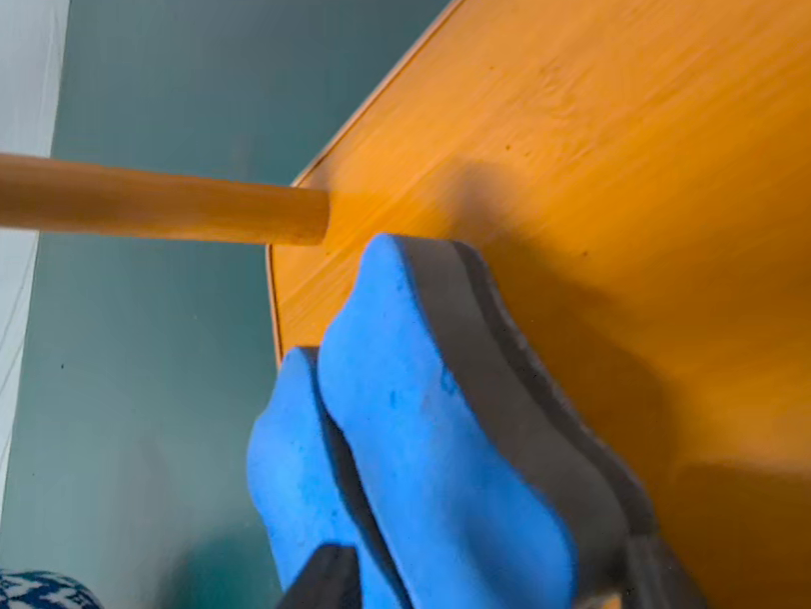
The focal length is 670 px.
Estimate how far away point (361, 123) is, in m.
0.188
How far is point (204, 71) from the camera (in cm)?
30.2
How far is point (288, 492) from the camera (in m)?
0.132
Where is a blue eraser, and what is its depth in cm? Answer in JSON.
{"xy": [507, 506], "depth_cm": 9.7}
